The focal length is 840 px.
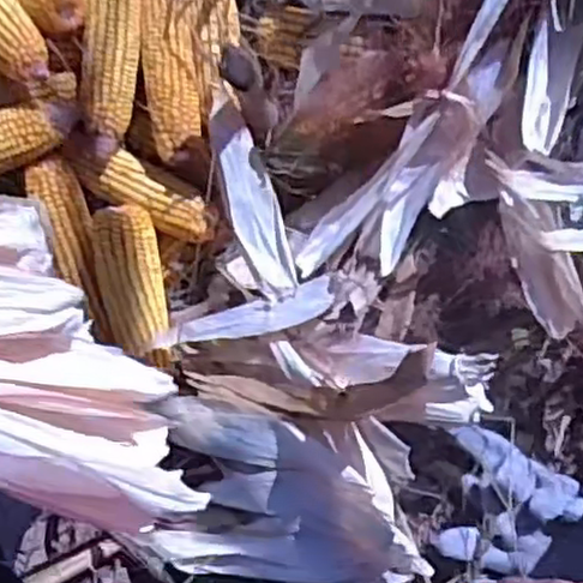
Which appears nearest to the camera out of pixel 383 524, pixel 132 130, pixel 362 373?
pixel 383 524

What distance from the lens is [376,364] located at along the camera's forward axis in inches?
27.84

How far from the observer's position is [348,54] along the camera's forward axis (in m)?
0.759

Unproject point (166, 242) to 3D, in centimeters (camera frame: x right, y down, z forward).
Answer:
(-11.6, -4.5, 79.0)

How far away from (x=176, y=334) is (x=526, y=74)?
0.371 m

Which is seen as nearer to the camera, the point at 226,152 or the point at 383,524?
the point at 383,524

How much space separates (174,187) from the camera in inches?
30.45

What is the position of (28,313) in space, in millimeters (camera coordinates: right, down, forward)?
(-79, 7, 257)

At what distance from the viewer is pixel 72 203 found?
2.484ft

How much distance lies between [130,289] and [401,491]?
29.1 cm

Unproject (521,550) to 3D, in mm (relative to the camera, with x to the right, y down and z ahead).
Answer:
(185, 208, 662)

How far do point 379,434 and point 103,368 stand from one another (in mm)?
431

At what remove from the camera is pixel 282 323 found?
2.418ft

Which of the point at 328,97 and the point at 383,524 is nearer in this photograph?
the point at 383,524

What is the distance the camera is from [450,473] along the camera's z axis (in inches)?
28.05

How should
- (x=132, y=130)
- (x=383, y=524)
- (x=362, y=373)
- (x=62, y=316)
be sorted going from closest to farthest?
(x=62, y=316), (x=383, y=524), (x=362, y=373), (x=132, y=130)

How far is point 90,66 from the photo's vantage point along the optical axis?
0.737m

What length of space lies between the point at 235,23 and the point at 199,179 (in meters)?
0.152

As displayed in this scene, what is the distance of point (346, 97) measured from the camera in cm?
74.0

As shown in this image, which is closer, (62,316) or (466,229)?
(62,316)

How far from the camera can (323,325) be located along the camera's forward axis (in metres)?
0.737

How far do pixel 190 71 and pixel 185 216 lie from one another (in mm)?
127

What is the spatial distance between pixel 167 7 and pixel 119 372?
1.792ft
